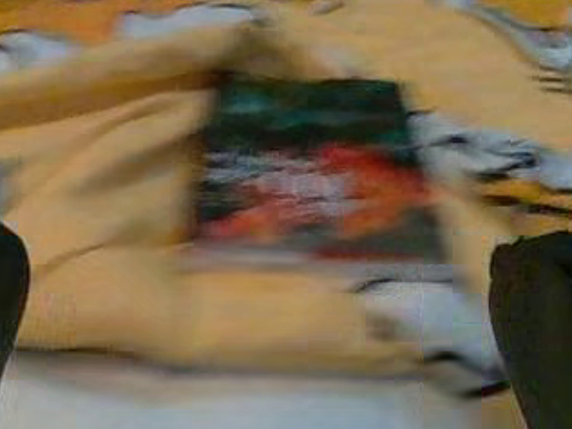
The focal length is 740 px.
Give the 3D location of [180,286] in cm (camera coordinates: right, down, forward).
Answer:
(-5.4, 3.7, 36.9)

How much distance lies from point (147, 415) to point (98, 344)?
0.040 metres

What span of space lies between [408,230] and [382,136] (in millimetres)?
93

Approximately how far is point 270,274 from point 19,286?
28.4 cm

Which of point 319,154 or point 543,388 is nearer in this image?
point 543,388

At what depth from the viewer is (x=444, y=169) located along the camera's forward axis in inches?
17.83

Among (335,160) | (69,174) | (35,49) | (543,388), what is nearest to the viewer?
(543,388)

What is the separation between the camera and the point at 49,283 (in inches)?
13.60

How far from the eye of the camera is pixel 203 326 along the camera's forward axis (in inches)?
14.03

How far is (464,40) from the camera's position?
64.6cm

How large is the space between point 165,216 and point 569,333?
333mm

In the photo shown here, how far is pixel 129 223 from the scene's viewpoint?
38.8 cm

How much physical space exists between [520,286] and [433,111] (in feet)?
1.547

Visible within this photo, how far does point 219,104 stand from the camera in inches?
19.31

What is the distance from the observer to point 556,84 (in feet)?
1.977

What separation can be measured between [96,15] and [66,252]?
1.172ft

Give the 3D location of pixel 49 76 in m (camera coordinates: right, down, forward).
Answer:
(-0.142, -0.082, 0.432)

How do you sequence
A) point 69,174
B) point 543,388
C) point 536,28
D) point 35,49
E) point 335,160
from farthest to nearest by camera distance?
point 536,28
point 35,49
point 335,160
point 69,174
point 543,388

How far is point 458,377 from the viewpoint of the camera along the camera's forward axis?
0.375 m

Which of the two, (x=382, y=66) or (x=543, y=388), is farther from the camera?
(x=382, y=66)

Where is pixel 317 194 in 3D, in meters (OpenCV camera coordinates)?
(0.017, -0.011, 0.424)

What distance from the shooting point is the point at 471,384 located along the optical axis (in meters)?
0.376

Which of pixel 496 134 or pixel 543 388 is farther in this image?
pixel 496 134
